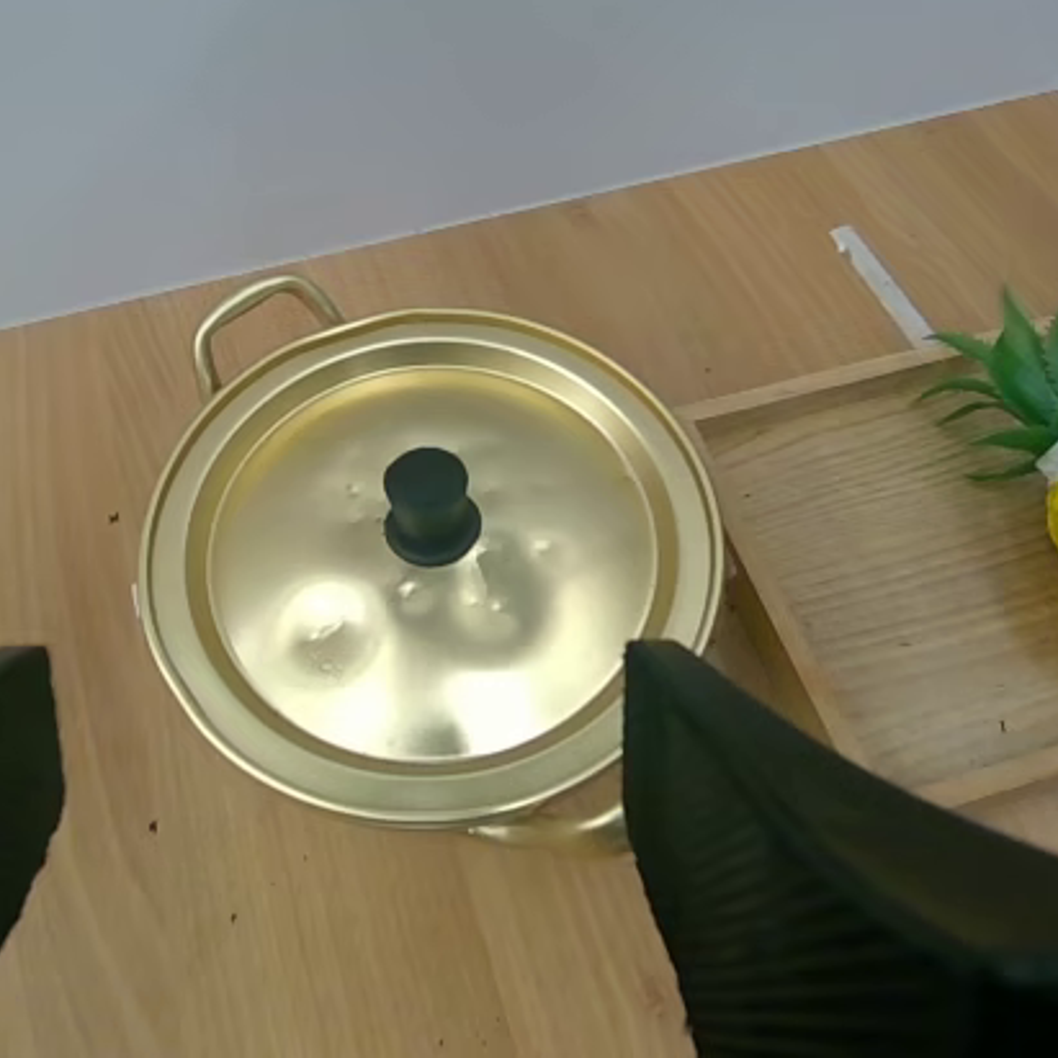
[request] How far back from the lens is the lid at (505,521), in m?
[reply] 0.295 meters
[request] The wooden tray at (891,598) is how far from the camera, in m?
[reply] 0.349 meters
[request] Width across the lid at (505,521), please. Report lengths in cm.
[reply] 16.8 centimeters
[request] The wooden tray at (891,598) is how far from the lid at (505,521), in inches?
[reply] 6.0 inches
